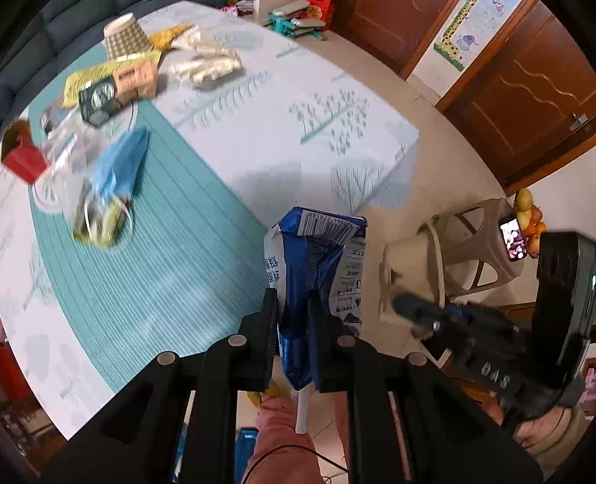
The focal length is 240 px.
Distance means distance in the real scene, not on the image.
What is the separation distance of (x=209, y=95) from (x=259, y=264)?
0.202 metres

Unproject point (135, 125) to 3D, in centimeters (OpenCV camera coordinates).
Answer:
(-18.5, -13.1, 19.5)

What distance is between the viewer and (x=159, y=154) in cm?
19.2

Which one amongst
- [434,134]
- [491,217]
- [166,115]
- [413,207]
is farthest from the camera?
[434,134]

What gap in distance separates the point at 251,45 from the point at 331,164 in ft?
0.787

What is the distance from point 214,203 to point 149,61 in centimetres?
21.3

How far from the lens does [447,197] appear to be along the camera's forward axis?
1.113 metres

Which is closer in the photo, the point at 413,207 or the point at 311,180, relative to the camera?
the point at 311,180

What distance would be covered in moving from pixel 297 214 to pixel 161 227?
0.133 metres

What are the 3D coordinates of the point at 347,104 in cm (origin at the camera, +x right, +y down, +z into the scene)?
(6.1, -16.5, 24.6)

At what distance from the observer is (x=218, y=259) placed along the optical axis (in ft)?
0.593

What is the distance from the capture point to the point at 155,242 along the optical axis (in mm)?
174

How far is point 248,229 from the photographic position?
191 millimetres

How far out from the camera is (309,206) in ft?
0.670

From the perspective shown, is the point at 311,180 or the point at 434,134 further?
the point at 434,134

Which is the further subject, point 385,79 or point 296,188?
point 385,79

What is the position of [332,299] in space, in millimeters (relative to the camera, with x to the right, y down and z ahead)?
(19, 32, 125)

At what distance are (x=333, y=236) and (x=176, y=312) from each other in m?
0.137

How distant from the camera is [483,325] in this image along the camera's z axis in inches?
5.44

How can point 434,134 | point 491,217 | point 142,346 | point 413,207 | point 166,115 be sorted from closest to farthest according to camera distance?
1. point 142,346
2. point 166,115
3. point 491,217
4. point 413,207
5. point 434,134

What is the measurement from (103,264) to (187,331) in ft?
0.335

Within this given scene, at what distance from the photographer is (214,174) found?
0.197m

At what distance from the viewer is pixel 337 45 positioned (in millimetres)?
1295
